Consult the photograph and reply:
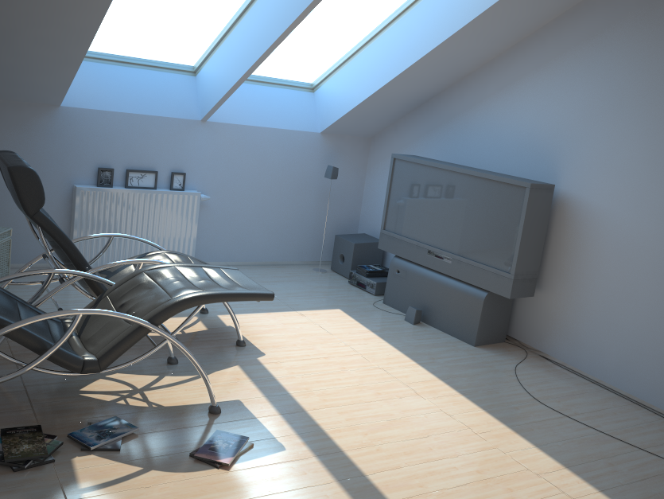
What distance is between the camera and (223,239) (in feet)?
24.5

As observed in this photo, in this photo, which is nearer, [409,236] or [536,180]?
[536,180]

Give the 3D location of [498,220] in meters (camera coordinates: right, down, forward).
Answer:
(1.37, -0.24, 5.82)

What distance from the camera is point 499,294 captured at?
19.1 ft

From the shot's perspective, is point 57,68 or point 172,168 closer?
point 57,68

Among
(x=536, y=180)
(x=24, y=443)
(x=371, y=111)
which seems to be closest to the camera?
(x=24, y=443)

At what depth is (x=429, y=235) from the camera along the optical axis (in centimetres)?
646

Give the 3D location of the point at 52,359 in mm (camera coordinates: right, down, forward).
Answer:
(-1441, 564, 3657)

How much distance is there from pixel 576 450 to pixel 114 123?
4823mm

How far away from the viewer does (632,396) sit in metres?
5.24

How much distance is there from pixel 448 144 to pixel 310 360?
9.45 feet

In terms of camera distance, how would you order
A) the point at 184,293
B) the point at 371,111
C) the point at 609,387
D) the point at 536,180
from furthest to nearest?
the point at 371,111, the point at 536,180, the point at 609,387, the point at 184,293

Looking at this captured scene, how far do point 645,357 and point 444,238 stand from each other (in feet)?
6.38

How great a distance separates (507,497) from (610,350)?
2165 mm

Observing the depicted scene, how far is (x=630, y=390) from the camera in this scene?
526 centimetres

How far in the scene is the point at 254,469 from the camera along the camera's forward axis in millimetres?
3616

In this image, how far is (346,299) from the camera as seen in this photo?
688 centimetres

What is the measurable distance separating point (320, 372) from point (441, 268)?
1.85 m

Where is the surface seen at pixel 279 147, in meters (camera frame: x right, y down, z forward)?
(-0.56, -1.09, 7.52)

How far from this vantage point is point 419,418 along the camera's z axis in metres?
4.47

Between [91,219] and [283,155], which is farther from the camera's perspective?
[283,155]

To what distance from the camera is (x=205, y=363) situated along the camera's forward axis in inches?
192

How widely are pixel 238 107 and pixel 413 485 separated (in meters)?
4.71
